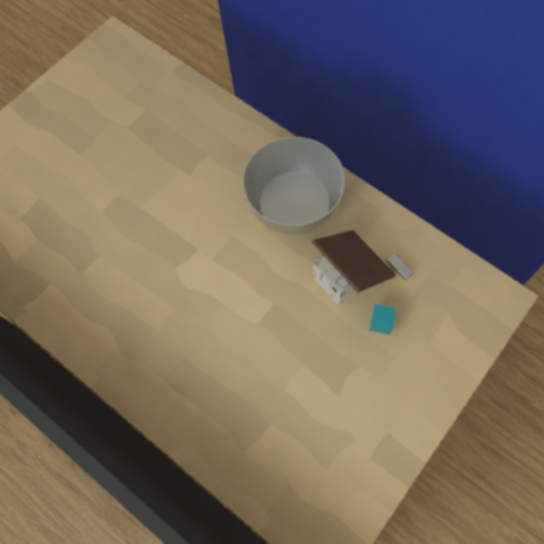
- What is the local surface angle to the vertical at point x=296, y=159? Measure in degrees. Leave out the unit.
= 22
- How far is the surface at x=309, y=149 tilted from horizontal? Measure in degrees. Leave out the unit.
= 83
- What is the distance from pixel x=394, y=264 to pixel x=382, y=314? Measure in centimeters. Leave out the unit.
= 11
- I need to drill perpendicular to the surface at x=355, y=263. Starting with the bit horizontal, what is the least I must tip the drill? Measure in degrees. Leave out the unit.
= 48
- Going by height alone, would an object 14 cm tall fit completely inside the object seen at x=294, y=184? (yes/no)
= no
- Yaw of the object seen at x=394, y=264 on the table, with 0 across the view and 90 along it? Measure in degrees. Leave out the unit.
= 50
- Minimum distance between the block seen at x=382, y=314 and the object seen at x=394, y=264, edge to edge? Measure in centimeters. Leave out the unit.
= 7
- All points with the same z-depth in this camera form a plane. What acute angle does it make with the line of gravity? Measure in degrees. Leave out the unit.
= 68
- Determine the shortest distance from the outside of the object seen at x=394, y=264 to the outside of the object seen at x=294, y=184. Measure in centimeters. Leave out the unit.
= 13
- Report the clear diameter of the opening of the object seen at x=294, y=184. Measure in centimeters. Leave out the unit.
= 19
